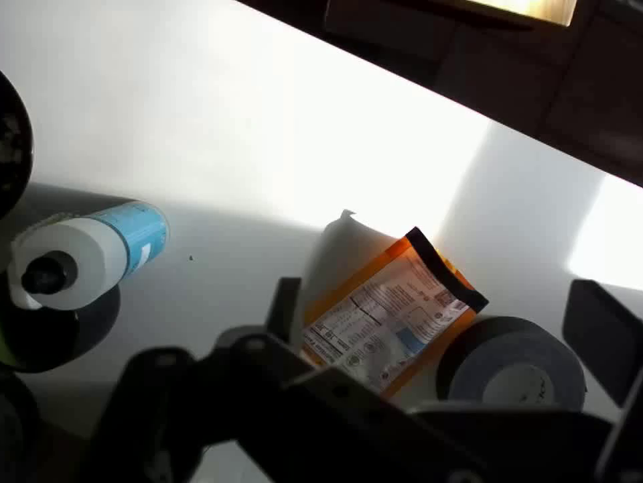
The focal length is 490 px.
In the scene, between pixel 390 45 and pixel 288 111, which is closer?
pixel 288 111

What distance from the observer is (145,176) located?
515 mm

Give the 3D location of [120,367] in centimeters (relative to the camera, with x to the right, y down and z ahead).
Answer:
(-22.0, 13.8, 54.9)

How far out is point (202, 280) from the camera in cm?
53.7

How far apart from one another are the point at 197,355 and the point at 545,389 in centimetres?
38.6

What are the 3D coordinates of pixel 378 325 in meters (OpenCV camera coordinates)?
(0.063, 0.092, 0.532)

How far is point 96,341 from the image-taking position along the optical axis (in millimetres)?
467

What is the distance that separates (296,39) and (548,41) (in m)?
1.228

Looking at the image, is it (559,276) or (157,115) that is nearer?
(157,115)

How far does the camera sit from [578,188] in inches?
21.06

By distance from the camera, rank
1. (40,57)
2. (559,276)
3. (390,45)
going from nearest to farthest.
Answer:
(40,57) → (559,276) → (390,45)

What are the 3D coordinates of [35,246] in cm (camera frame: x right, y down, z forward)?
(-19.7, 0.4, 34.7)

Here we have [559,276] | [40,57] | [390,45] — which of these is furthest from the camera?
[390,45]

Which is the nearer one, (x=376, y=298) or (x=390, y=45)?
(x=376, y=298)

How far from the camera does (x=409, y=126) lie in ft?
1.688

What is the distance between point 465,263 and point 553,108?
1.153m

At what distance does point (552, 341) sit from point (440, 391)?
13.5cm

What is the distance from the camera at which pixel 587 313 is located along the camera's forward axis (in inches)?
5.62

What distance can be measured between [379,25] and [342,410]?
1.474 m

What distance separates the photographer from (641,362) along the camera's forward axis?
0.387 feet

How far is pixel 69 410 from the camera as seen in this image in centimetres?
55.4

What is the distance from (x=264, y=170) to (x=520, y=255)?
298 millimetres

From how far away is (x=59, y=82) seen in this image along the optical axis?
0.496 metres
